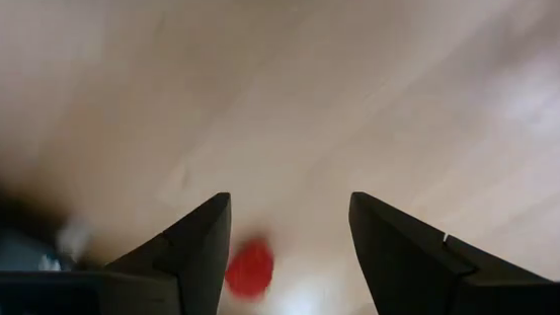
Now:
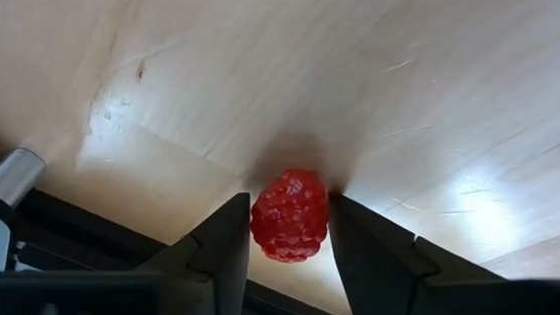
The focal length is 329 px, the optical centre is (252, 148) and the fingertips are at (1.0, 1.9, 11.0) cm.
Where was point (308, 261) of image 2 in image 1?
[263, 299]
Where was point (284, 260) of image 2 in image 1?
[244, 297]
